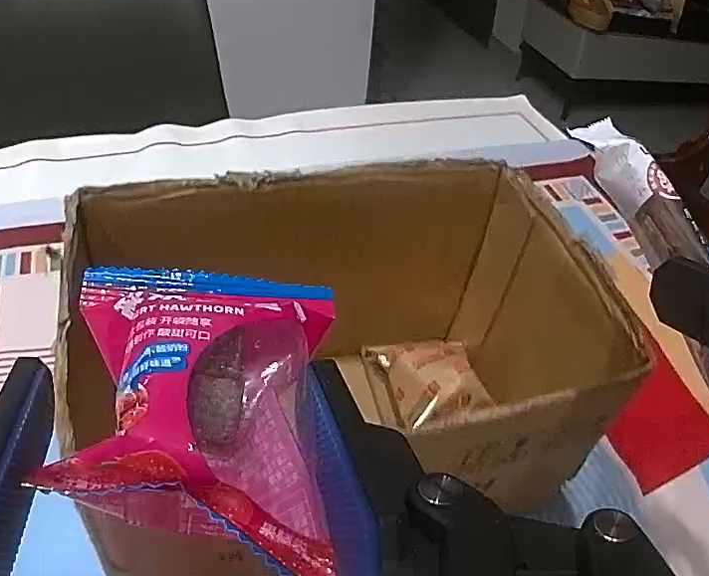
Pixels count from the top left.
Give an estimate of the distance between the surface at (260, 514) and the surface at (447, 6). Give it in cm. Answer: About 340.6 cm.
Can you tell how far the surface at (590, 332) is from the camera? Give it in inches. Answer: I'd say 11.1 in.
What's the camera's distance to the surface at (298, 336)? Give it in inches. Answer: 4.7 in, roughly.
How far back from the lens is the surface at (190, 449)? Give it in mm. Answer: It's roughly 91 mm from the lens.
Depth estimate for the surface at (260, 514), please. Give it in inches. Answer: 3.6 in from the camera.
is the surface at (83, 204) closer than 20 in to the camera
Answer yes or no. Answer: yes
